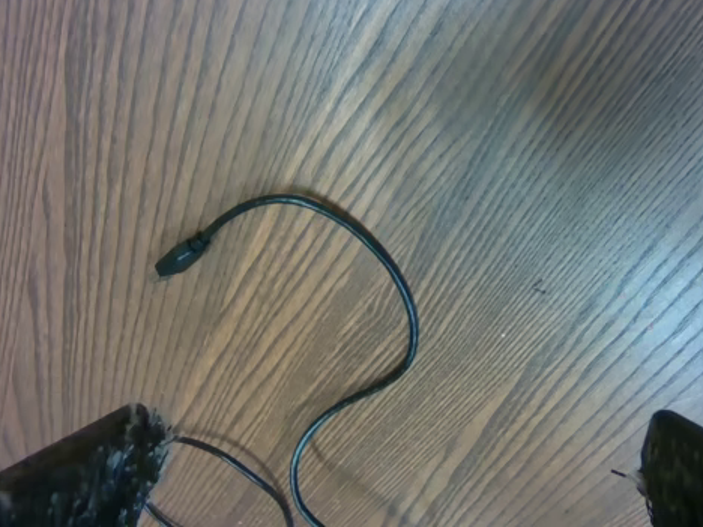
Query: i need the depth for the black plug
Report lengths in centimeters. Number only.
Result: 27.8
Query: L/R offset to the black plug from the tips, in centimeters? Number only. Positive means right.
Result: -13.0
